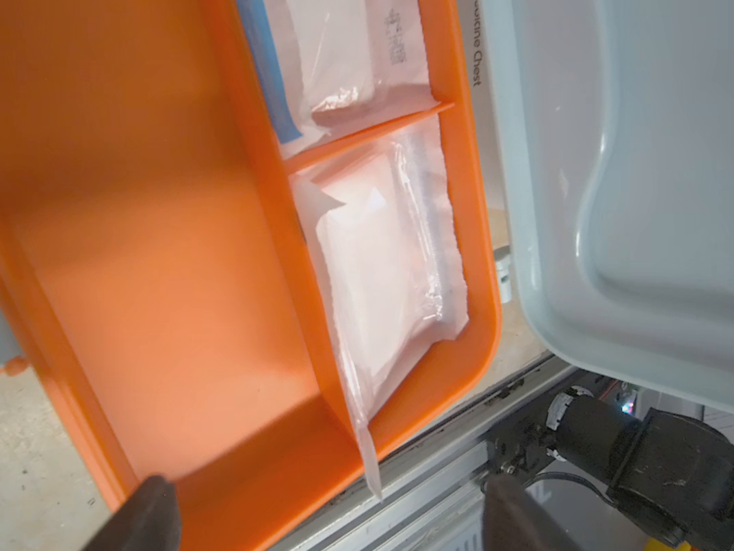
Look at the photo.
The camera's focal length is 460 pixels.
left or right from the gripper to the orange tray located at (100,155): left
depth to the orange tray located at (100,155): 135 mm
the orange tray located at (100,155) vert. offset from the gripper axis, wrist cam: up: 46 mm
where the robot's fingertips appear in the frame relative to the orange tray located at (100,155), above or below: below
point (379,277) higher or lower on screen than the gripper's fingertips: higher
